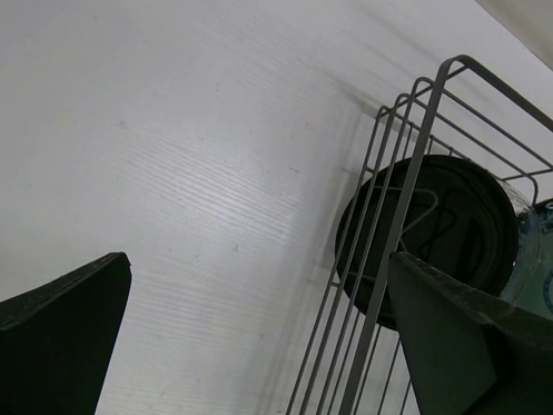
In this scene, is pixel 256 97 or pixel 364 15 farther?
pixel 364 15

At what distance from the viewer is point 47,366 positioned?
0.096 metres

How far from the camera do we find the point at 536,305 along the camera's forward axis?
0.344 m

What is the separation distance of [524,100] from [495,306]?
329mm

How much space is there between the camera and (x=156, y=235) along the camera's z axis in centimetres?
33.1

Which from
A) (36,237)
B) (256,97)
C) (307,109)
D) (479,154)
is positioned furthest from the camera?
(479,154)

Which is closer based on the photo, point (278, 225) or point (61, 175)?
point (61, 175)

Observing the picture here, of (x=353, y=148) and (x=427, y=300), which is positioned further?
(x=353, y=148)

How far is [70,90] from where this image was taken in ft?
0.990

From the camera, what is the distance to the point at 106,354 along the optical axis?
5.12 inches

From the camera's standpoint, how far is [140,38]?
12.74 inches

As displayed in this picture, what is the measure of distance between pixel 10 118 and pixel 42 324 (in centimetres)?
24.3

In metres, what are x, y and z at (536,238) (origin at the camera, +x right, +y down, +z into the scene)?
(0.204, 0.024, 0.340)

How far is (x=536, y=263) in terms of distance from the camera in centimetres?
34.6

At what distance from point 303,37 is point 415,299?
32.2 centimetres

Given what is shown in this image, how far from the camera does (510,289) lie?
32.0cm

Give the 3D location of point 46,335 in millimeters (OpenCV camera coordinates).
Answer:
(-52, 29, 96)

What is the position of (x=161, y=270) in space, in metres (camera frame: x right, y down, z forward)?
(-0.088, 0.049, 0.334)

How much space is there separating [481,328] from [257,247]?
29.5 centimetres

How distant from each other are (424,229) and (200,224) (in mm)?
180

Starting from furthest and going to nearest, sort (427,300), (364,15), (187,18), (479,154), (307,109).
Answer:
(479,154), (364,15), (307,109), (187,18), (427,300)

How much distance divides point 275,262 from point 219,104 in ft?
0.464

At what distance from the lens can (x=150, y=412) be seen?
1.086 ft
